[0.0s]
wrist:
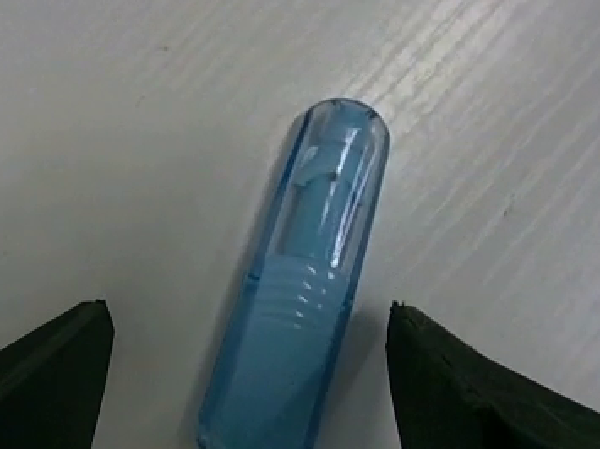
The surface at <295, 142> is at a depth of 5.9in.
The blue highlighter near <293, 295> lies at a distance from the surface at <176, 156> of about 1.6in.
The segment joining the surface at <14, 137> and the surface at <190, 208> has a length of 1.6in.
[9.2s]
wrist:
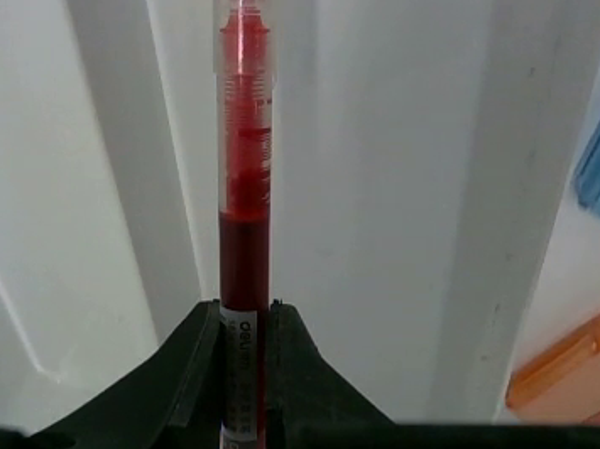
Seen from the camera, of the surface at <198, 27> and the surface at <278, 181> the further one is the surface at <278, 181>.
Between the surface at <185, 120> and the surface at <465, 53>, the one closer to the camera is the surface at <465, 53>.
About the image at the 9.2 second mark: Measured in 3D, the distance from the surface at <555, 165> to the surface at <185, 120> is 3.9in.
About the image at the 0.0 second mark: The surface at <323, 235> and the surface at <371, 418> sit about 1.8in from each other.
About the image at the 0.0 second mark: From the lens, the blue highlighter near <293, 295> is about 5.5in away.
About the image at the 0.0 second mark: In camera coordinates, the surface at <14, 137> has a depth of 5.6in.
